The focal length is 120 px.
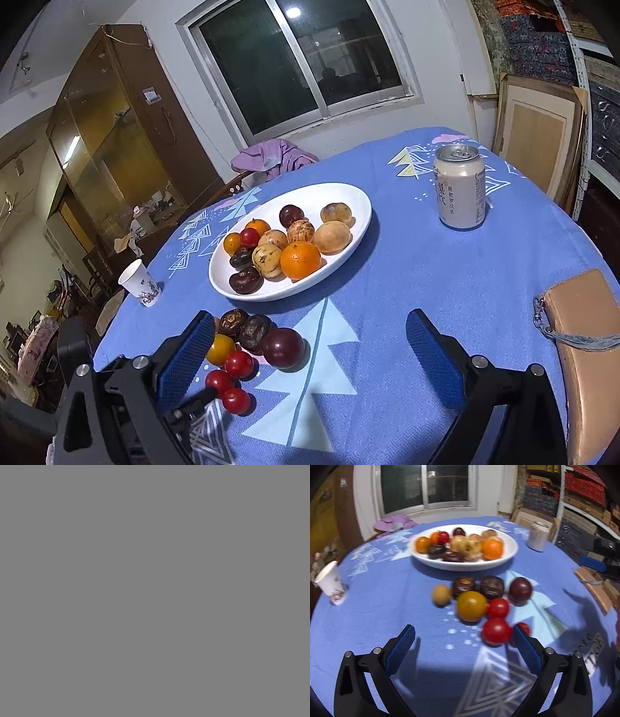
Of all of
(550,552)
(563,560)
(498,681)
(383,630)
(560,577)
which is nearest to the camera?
(498,681)

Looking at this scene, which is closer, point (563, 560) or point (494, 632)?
point (494, 632)

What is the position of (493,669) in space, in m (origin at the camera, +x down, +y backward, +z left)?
(0.084, -0.108, -0.033)

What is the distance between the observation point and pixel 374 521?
85.3 centimetres

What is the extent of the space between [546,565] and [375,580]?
417 millimetres

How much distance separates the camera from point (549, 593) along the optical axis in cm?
18.4

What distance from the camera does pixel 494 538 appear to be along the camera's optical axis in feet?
0.834

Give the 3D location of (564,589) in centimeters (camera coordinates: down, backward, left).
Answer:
(-0.7, -19.1, -22.3)

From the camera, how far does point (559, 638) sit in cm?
12.2

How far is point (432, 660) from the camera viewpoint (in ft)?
0.377

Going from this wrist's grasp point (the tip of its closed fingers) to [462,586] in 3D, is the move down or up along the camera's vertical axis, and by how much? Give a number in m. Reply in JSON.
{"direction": "up", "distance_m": 0.043}

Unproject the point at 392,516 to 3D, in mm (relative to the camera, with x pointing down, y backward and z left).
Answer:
(-680, -765, 628)

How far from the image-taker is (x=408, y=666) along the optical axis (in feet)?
0.349

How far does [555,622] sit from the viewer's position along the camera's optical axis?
0.464 ft

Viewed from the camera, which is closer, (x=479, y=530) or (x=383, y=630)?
(x=383, y=630)

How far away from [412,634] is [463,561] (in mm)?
149

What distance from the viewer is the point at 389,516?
984 millimetres

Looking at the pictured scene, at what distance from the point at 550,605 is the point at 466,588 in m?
0.148

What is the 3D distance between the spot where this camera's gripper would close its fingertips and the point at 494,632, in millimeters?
37

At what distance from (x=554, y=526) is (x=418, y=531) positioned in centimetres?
118.2

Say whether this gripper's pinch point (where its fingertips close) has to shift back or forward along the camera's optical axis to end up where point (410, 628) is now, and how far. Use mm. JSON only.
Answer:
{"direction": "back", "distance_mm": 30}

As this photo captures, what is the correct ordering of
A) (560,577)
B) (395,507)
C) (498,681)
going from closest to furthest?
(498,681), (560,577), (395,507)

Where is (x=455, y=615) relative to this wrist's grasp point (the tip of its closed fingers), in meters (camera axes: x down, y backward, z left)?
(-0.004, -0.027, 0.010)

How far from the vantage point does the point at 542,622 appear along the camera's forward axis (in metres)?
0.144

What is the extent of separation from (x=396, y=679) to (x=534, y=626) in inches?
7.49

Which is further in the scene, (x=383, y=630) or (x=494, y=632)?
(x=383, y=630)
